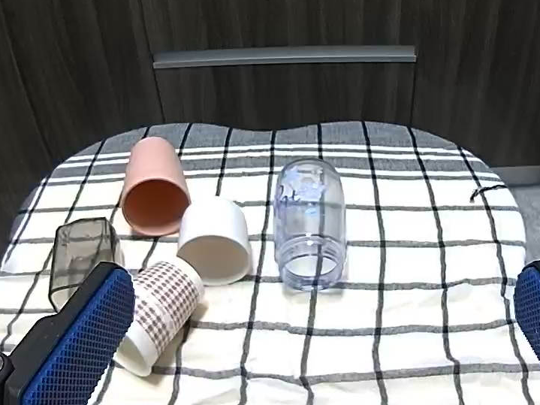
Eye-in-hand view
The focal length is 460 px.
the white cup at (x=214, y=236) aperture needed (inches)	2.4
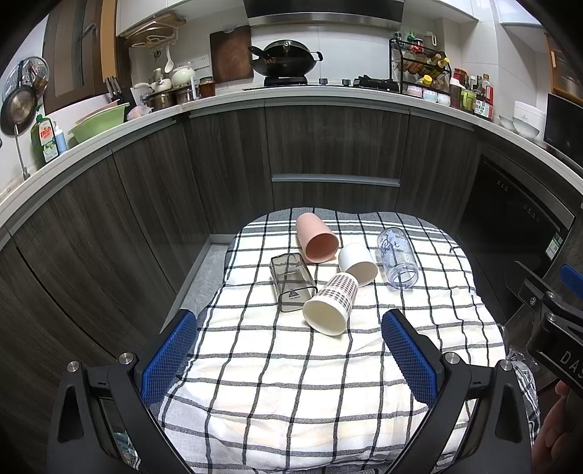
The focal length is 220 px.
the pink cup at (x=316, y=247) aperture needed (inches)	2.6
